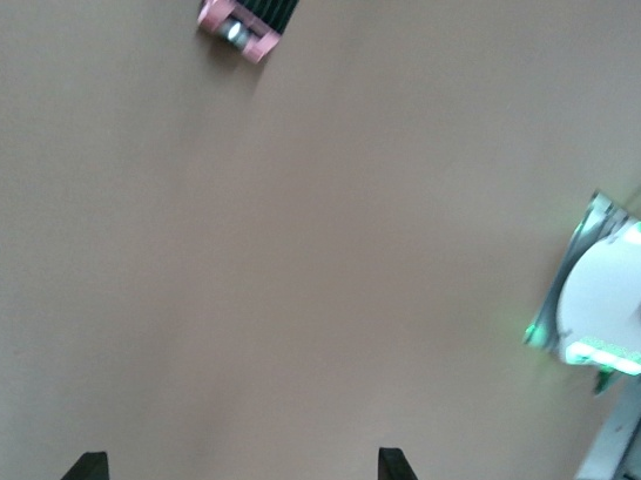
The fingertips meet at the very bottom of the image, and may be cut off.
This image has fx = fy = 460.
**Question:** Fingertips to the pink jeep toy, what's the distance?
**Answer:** About 280 mm from the pink jeep toy.

